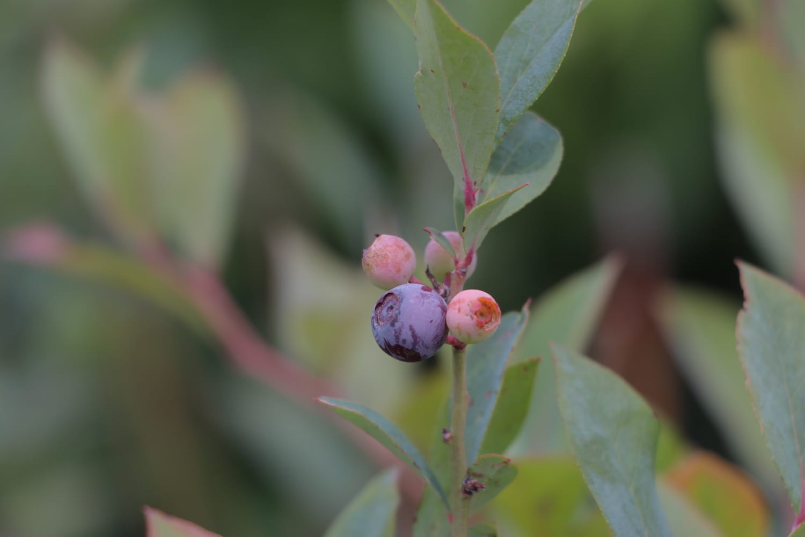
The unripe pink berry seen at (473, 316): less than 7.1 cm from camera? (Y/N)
N
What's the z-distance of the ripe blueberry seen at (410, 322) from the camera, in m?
0.178 m
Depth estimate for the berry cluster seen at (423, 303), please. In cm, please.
17.8 cm
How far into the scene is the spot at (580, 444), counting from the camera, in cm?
18.6 cm
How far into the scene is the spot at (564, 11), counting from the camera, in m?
0.177 m
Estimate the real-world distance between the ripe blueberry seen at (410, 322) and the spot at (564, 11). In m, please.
0.049 m
